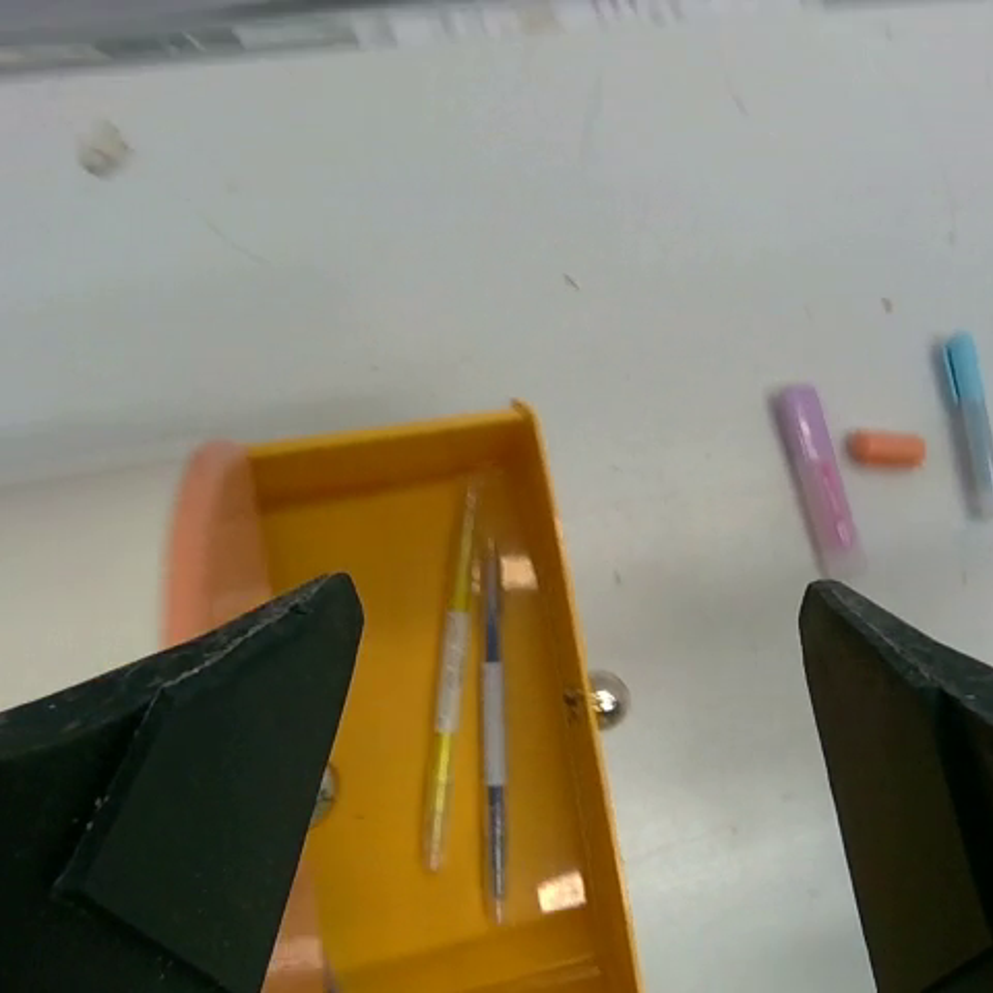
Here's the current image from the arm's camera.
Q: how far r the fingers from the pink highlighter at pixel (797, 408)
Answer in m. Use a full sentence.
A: The pink highlighter is located 0.358 m from the end effector's fingertips.
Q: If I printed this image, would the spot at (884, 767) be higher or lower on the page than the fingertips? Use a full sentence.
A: The spot at (884, 767) is lower in the image.
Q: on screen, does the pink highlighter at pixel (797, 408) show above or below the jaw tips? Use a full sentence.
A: In the image, the pink highlighter at pixel (797, 408) is above the jaw tips.
